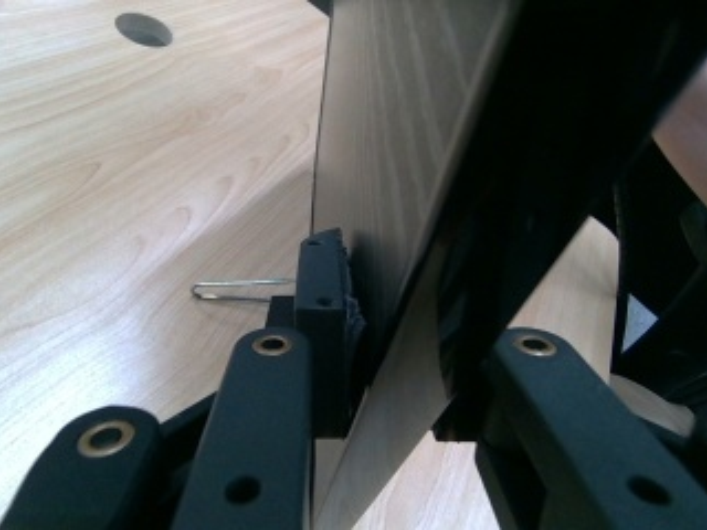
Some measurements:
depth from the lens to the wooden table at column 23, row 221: 26.5 cm.
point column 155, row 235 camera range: 30.1 cm.
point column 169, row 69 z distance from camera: 40.1 cm.
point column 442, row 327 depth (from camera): 6.7 cm.
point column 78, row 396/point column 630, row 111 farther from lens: Point column 78, row 396.
